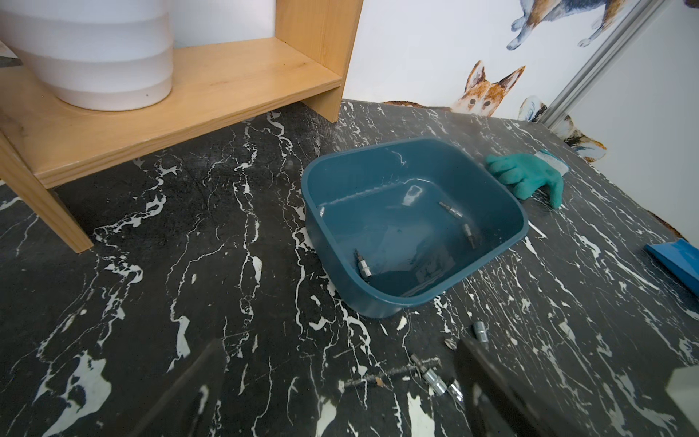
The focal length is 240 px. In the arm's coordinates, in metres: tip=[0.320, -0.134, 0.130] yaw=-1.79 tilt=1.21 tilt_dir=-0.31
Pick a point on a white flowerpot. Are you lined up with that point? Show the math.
White flowerpot: at (95, 47)
Where the gripper would land if it went straight down: (303, 397)
Error right in the image ≈ -0.181 m
Error up in the image ≈ 0.170 m
Image right, in the arm's axes = (cos(yaw), sin(yaw)) = (cos(-1.79), sin(-1.79)) = (-0.217, -0.976)
Image up, in the arm's axes = (-sin(yaw), cos(yaw)) = (0.976, -0.217)
Move = error right × image right + error up × image up = -0.181 × (-0.217, -0.976) + 0.170 × (0.976, -0.217) = (0.205, 0.140) m
New position = tip + move = (0.320, -0.134) + (0.205, 0.140) = (0.525, 0.006) m
Length of the move = √(0.205² + 0.140²) = 0.248 m
Lined up (within 0.02 m)? 0.248 ≥ 0.02, so no
